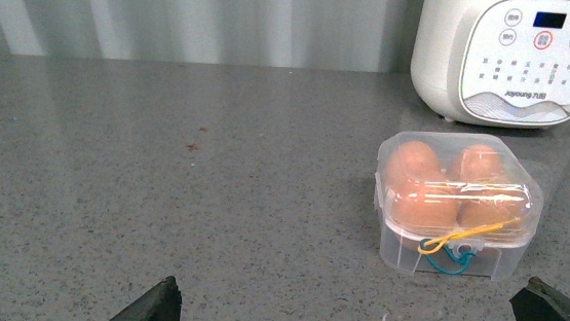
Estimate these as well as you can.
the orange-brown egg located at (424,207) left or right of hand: right
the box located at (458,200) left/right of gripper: right
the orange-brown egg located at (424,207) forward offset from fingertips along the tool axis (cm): 13.8
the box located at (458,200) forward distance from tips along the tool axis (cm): 14.0
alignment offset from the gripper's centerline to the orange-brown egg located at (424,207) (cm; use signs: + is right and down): (6.1, 5.6)
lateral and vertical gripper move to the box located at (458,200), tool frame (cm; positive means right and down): (8.1, 5.2)
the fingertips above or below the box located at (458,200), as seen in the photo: below
